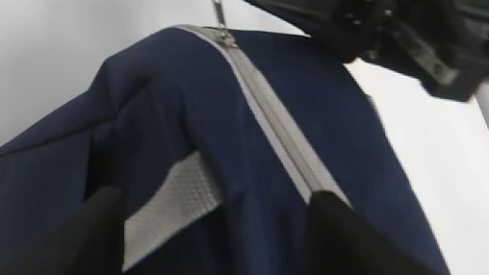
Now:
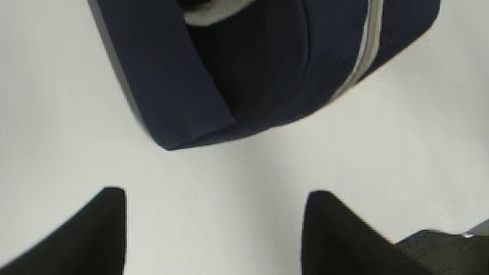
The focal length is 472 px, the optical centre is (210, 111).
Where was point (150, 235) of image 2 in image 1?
out of view
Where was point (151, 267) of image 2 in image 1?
out of view
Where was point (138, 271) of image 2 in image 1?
out of view
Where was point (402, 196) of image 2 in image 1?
out of view
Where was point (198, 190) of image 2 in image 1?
out of view
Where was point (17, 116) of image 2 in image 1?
out of view
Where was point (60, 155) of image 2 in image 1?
out of view
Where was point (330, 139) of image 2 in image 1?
out of view
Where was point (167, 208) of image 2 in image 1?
out of view
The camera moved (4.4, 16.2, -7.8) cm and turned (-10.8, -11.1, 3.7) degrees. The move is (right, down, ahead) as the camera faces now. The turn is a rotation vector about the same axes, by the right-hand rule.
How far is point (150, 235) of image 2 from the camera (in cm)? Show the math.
In image 1: out of view, so can't triangulate
Depth ≈ 38.6 cm
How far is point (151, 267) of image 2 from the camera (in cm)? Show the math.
In image 1: out of view, so can't triangulate
Depth ≈ 38.1 cm
